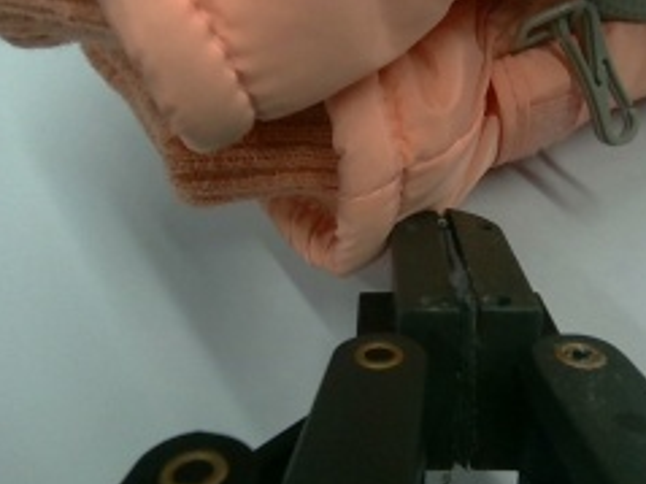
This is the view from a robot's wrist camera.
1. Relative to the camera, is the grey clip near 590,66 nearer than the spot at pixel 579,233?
yep
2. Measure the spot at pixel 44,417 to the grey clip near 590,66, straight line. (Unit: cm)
12.8 centimetres
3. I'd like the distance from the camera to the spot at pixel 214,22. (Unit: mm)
74 millimetres
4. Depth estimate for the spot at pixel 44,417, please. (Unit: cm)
13.1 centimetres
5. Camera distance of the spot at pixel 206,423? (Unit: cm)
12.2 centimetres
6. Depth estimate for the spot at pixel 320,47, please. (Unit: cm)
7.9 centimetres
